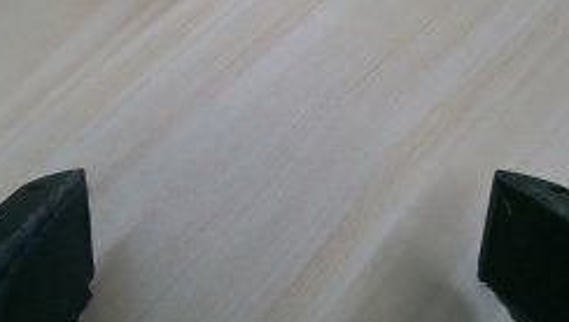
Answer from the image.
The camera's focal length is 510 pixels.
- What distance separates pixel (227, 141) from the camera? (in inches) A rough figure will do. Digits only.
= 5
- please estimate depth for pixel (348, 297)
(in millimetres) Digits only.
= 107
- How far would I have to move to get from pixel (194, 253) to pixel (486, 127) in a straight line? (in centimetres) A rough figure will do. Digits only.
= 8
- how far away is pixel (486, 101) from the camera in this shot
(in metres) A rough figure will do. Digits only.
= 0.14
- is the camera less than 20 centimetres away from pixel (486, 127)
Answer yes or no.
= Yes
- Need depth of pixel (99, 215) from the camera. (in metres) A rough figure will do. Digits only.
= 0.11
